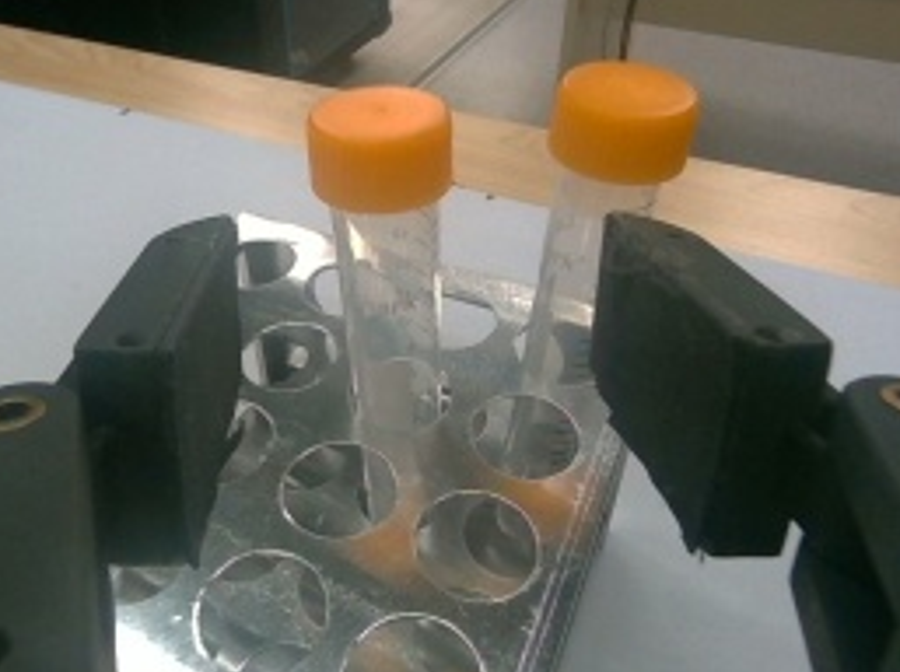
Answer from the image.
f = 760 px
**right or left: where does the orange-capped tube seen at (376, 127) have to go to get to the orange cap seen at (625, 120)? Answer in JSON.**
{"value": "right"}

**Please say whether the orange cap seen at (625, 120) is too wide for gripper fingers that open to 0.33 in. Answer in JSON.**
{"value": true}

